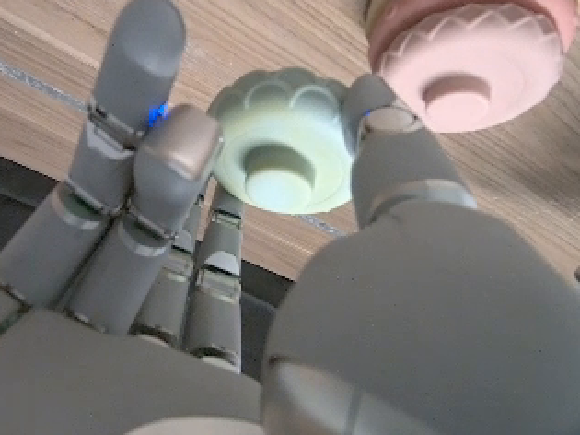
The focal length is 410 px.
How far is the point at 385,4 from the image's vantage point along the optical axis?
0.727 ft

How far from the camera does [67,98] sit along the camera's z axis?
36.9cm

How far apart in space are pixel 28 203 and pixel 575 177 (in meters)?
0.617

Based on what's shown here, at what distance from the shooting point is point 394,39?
8.39 inches

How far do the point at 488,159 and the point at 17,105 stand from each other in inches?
17.60

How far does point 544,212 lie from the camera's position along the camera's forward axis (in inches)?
17.04

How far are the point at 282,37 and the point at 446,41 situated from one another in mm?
112

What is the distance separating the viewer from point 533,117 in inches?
12.59

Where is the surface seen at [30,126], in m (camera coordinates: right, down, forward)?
(-0.305, -0.101, 0.431)

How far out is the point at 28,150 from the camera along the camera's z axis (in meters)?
0.487

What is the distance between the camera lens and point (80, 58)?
31.5 centimetres

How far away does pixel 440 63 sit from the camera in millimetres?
208

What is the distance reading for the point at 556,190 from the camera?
1.306 ft

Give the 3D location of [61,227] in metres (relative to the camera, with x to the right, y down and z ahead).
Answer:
(-0.051, 0.002, 0.083)

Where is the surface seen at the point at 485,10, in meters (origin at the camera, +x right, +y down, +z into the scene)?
(0.073, -0.076, 0.193)
